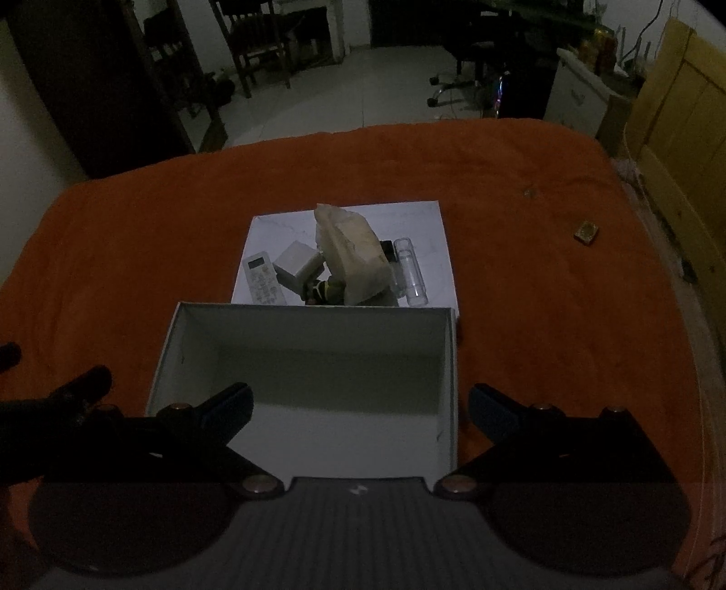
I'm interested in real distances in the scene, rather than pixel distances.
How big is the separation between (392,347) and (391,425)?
10.3 cm

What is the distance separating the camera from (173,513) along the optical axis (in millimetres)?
44

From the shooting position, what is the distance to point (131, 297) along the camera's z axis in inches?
23.45

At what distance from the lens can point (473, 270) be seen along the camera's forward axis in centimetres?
53.4

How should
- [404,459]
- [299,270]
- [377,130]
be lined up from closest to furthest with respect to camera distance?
[404,459], [299,270], [377,130]

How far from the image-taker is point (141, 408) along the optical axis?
1.551ft

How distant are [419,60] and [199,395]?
2.67m

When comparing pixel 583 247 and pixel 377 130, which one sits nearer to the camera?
pixel 583 247

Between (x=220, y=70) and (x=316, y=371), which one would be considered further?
(x=220, y=70)

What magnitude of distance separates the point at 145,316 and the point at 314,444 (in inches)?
16.78

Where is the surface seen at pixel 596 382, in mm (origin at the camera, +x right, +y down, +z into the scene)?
(342, 105, 414)

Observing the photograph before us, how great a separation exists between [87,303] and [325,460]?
2.205 feet

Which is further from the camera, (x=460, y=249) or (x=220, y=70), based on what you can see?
(x=220, y=70)

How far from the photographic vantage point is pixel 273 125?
1.77 meters

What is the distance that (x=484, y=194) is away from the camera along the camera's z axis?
61.8cm

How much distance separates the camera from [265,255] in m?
0.58

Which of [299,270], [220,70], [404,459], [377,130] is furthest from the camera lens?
[220,70]

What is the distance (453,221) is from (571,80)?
820 millimetres

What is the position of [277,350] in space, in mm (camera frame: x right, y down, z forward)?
(-129, 56, 484)

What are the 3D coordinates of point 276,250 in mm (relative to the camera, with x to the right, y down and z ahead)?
(-159, -109, 582)

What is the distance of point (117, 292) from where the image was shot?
608 millimetres

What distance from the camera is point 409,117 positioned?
1620 mm

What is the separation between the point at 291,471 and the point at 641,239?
77.4 centimetres
